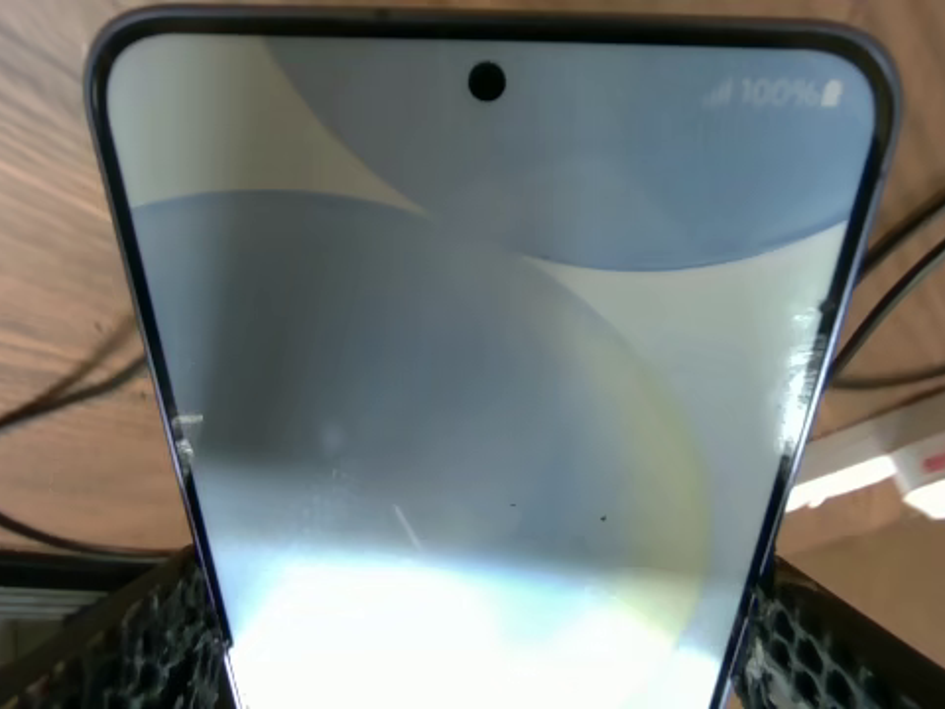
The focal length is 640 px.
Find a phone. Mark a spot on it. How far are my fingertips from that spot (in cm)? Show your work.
Where the fingertips would meet: pixel (485, 582), depth ~ 9.5 cm
Phone: pixel (493, 225), depth ~ 6.4 cm
Ahead = object depth - fingertip depth = 6.4 - 9.5 = -3.1 cm
Right of the fingertips ~ 0.1 cm
Down from the fingertips ~ -4.7 cm
Straight-line distance = sqrt(ahead**2 + right**2 + down**2) = sqrt((-3.1)**2 + 0.1**2 + (-4.7)**2) = 5.6 cm
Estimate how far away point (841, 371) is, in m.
0.309
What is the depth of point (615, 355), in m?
0.070
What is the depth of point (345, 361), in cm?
7.2
